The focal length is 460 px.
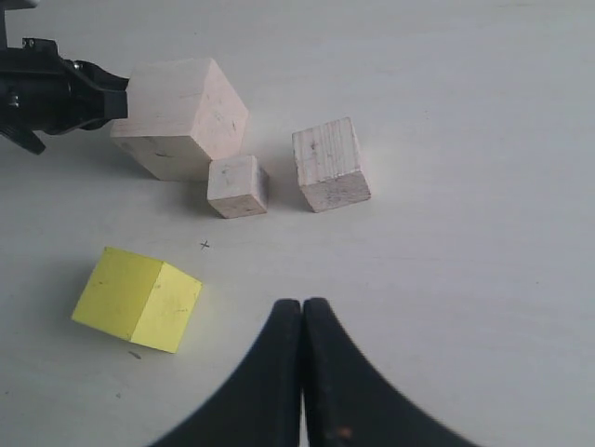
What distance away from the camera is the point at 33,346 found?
423 mm

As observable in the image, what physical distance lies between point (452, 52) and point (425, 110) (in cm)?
6.3

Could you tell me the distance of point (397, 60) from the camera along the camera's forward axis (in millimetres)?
424

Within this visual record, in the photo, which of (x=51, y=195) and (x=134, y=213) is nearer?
(x=134, y=213)

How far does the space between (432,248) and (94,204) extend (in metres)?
0.337

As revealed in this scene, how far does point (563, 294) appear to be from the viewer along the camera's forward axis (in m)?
0.300

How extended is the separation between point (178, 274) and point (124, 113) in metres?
0.129

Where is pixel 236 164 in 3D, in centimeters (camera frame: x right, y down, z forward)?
(-5.0, -3.4, 38.5)

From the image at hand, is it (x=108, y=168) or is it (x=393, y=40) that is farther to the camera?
(x=108, y=168)

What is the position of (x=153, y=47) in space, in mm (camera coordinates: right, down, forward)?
(-168, -187, 548)

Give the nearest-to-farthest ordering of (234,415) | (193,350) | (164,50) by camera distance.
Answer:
(234,415) < (193,350) < (164,50)

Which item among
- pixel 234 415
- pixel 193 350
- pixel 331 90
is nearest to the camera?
pixel 234 415

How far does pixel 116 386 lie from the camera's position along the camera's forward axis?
0.379m

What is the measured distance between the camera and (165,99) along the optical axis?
386 mm

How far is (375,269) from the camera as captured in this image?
0.348m

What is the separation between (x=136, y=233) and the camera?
0.440m

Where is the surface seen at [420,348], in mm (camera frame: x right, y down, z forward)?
(85, 98, 314)

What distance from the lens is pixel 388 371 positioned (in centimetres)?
31.5

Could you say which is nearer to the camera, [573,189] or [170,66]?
[573,189]

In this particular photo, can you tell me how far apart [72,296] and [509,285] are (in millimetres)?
374

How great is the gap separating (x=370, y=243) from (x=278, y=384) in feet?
0.940

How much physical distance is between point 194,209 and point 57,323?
0.162 m

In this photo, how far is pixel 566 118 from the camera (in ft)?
1.146
